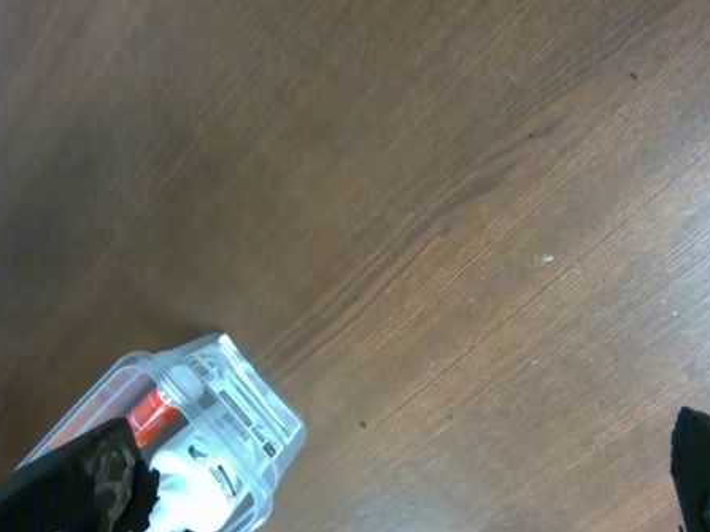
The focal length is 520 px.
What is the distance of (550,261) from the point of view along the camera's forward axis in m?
0.337

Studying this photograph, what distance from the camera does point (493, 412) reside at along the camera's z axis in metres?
0.364

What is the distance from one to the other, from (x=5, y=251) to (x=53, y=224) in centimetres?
5.9

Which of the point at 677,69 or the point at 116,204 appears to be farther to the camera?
the point at 116,204

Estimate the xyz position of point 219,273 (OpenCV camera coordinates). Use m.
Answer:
(-0.105, 0.006, 0.409)

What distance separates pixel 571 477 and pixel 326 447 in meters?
0.182

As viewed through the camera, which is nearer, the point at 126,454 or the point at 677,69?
the point at 126,454

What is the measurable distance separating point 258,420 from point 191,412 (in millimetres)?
57

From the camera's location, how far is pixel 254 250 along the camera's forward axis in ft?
1.303

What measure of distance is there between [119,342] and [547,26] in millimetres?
407

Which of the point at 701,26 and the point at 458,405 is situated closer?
the point at 701,26

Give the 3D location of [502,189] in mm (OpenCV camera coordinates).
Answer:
(99, -51, 338)

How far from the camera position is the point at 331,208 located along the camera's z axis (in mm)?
375

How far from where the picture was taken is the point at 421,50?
1.112 feet

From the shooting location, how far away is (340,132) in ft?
1.192

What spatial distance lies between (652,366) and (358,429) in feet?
0.700

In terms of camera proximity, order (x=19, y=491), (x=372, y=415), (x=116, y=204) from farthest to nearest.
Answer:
1. (x=116, y=204)
2. (x=372, y=415)
3. (x=19, y=491)

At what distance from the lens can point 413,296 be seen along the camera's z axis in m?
0.368

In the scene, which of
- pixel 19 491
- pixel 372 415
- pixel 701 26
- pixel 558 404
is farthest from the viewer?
pixel 372 415

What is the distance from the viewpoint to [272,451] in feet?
1.157

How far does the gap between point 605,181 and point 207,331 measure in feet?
1.032

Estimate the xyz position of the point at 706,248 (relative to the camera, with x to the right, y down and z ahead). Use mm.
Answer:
(221, -11, 309)

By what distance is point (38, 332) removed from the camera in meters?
0.470
